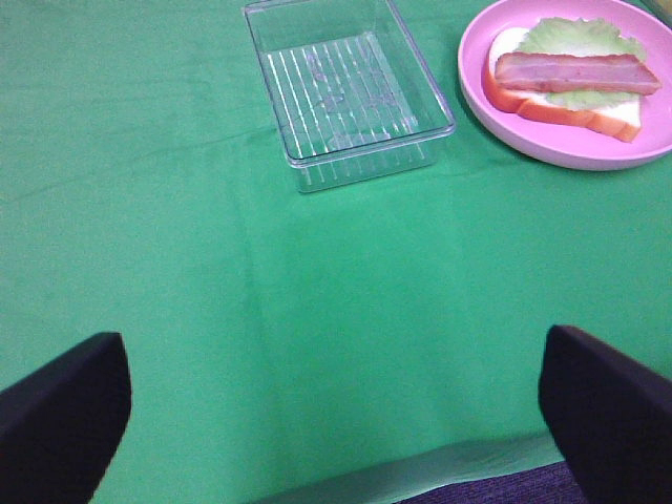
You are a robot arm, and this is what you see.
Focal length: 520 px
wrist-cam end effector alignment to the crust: Right by 0.15 m and up by 0.02 m.
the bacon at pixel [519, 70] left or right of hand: Right.
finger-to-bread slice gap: 0.41 m.
